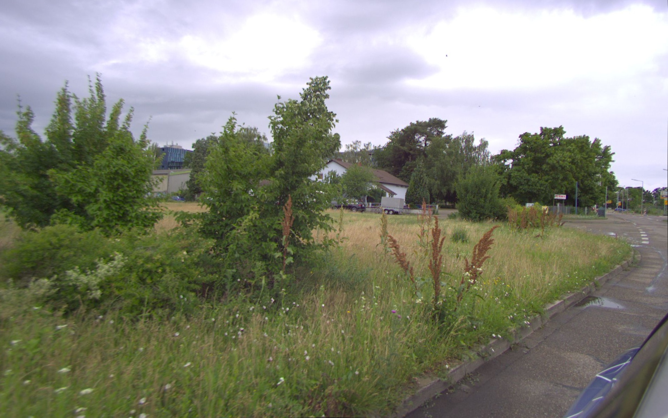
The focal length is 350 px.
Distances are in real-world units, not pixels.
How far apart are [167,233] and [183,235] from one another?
23 centimetres

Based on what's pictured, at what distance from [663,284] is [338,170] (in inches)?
1935

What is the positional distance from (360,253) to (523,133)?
1611 inches

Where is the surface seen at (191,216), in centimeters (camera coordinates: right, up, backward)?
(-186, -15, -467)

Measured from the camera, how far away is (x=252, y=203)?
5.00 metres

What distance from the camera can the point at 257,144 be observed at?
213 inches

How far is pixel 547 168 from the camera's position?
3621 cm

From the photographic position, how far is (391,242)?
7.99 meters

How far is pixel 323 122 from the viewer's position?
4.81 m

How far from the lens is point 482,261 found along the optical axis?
21.8 feet

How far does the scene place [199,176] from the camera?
189 inches

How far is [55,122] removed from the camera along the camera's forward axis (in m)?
4.93

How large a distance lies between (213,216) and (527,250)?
730cm

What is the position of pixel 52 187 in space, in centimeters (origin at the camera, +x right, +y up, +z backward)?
(-417, 26, -520)

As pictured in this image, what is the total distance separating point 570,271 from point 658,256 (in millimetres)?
6660

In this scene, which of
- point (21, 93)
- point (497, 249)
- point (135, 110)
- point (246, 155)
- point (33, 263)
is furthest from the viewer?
point (497, 249)

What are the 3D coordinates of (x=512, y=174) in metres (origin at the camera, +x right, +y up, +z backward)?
(20.33, 3.27, -38.41)

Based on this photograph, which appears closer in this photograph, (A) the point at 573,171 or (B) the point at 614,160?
(A) the point at 573,171

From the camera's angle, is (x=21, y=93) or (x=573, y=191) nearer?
(x=21, y=93)

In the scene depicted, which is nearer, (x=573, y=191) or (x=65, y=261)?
(x=65, y=261)

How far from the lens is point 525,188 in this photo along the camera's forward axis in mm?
36369

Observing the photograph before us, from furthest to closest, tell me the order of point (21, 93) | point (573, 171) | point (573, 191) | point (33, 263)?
point (573, 191) > point (573, 171) > point (21, 93) > point (33, 263)

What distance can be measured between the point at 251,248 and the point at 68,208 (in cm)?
262
